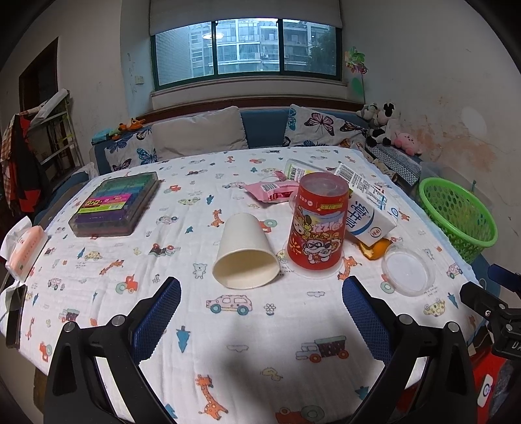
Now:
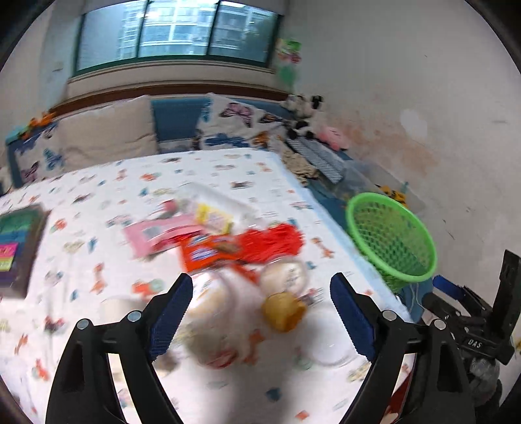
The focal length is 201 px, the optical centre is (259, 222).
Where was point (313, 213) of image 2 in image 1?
[392, 190]
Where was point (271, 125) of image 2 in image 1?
[351, 133]
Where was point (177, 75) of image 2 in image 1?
[258, 90]
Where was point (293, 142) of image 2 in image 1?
[372, 149]
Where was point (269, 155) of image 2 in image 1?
[353, 151]
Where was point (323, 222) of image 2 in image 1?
[400, 197]
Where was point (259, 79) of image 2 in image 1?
[333, 91]
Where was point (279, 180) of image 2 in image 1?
[363, 167]
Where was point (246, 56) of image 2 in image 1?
[317, 71]
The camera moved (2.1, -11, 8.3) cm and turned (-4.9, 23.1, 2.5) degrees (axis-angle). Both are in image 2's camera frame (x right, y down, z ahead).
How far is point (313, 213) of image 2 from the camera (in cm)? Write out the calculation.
Same point in image 1: (392, 190)
Lens distortion: too large to triangulate
Depth ≈ 41.9 cm
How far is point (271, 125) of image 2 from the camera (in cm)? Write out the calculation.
Same point in image 1: (351, 133)
Lens distortion: too large to triangulate
Depth ≈ 119.0 cm
